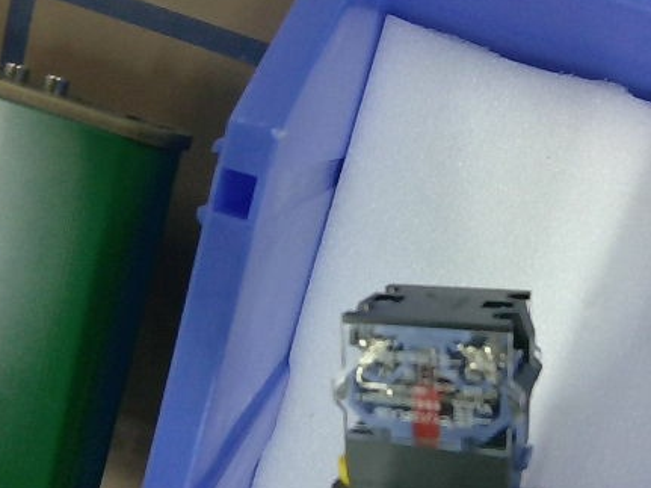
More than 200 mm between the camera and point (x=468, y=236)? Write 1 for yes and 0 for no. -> 1
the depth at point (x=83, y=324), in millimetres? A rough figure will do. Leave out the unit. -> 243
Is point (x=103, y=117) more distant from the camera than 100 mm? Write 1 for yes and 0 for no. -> 1
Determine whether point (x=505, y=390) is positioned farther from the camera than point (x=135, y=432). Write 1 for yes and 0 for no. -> 0
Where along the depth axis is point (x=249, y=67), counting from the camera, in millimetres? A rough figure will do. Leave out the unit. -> 292
